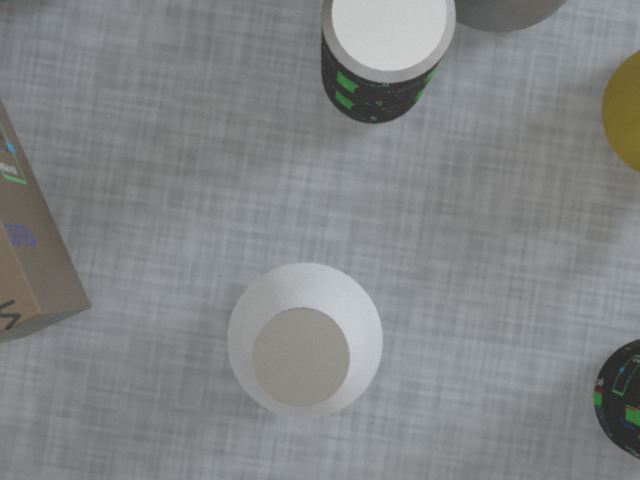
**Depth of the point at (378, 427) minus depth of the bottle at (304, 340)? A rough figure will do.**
23 cm.

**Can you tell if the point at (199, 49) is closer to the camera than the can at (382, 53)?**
No.

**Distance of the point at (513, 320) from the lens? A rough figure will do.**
58 cm.

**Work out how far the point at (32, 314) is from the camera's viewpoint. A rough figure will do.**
48 cm.

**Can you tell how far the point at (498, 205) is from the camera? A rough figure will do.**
59 cm.

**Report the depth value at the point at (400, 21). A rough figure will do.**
45 cm.

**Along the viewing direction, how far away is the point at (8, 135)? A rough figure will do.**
57 cm.

